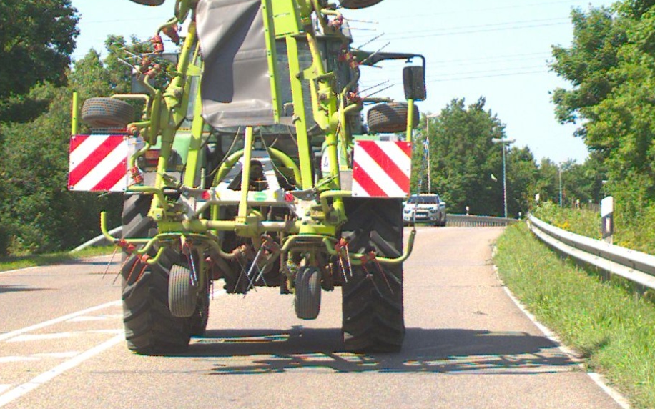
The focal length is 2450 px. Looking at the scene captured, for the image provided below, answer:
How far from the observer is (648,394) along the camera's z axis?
15.8 metres

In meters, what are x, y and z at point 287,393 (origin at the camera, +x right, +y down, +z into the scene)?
(-0.27, 1.26, 16.46)

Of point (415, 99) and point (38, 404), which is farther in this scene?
point (415, 99)

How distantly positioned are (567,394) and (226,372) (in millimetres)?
2999

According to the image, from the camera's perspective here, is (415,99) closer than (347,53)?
Yes

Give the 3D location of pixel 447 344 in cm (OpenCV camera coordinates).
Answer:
(104, 121, 2135)

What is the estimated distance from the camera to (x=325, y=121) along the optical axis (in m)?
18.0

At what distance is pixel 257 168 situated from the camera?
1794cm

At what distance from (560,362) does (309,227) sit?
8.35ft

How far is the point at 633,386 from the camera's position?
16.9 metres

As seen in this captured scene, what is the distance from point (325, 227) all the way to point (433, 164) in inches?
50.7

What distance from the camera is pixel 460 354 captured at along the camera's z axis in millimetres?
20171

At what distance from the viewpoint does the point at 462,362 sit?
63.2 ft

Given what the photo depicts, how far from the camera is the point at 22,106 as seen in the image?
6475 centimetres

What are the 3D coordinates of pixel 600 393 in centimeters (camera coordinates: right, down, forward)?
(184, 127, 1649)

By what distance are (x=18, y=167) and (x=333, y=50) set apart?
47.9m

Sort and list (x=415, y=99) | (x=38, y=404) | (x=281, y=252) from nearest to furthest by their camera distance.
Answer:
(x=38, y=404)
(x=415, y=99)
(x=281, y=252)

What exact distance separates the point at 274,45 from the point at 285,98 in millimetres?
386

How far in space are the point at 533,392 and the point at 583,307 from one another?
747 cm

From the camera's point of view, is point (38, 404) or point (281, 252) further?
point (281, 252)

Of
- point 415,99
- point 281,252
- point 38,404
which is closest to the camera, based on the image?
point 38,404

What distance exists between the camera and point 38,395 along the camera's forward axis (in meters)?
16.4

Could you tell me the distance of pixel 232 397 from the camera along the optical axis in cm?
1644
